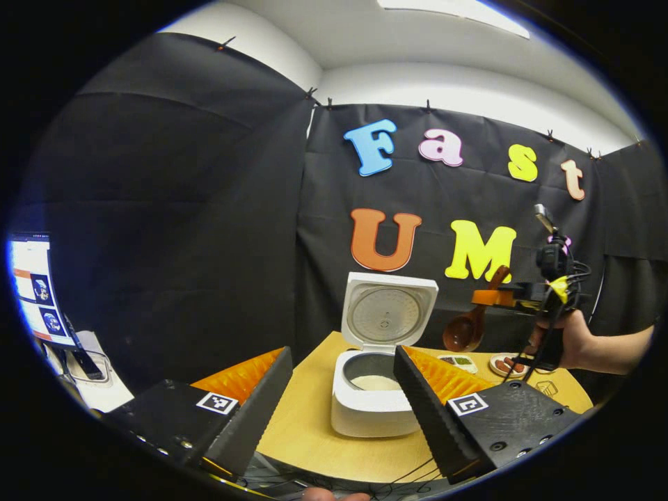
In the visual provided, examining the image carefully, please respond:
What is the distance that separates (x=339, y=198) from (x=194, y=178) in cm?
62.7

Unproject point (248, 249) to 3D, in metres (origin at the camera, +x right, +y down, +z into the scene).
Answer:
(-0.323, -0.005, 0.798)

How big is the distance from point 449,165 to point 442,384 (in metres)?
1.020

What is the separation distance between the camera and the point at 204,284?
25.56 inches

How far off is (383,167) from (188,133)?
81.1 centimetres

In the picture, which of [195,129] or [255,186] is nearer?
[195,129]

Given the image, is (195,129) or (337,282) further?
(337,282)

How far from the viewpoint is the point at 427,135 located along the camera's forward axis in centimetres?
84.8

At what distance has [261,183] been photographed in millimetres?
800

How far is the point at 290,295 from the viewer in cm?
101.1

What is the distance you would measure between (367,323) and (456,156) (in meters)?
0.892

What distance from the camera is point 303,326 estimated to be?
104.9 cm

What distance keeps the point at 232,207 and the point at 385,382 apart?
788mm

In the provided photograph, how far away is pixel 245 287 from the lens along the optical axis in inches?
31.39

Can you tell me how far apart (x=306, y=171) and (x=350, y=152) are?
0.763 feet

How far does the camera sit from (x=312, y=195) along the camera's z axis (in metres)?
0.996

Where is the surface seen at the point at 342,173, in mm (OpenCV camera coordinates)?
(36, -407, 982)

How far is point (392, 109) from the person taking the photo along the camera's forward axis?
88.7cm

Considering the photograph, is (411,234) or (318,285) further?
(318,285)

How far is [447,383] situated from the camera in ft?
0.269

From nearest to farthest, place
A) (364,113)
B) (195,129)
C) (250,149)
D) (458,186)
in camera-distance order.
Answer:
(195,129), (250,149), (458,186), (364,113)

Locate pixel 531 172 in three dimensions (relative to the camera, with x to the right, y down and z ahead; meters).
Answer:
(0.939, -0.438, 0.690)

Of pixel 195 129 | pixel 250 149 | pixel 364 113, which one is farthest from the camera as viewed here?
pixel 364 113
